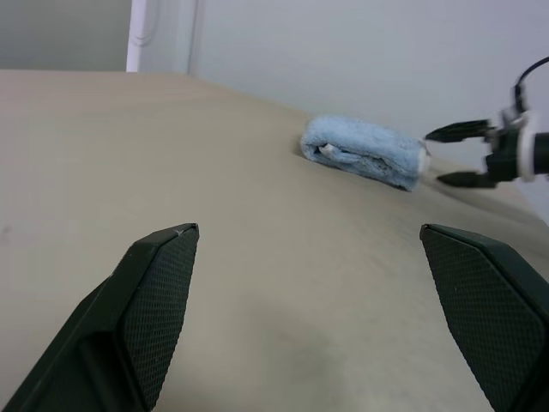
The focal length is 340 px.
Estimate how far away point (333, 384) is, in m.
0.144
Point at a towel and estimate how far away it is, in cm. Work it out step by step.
Location: (364, 149)
Edges: (305, 130), (425, 168)
Apparent span = √((425 - 305)² + (168 - 130)²) = 126 px
Physical span ≈ 15.1 cm
Distance from the camera = focal length · physical span / apparent span = 340 · 15.1 / 126 = 40.7 cm
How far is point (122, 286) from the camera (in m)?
0.065
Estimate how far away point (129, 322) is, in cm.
6.2
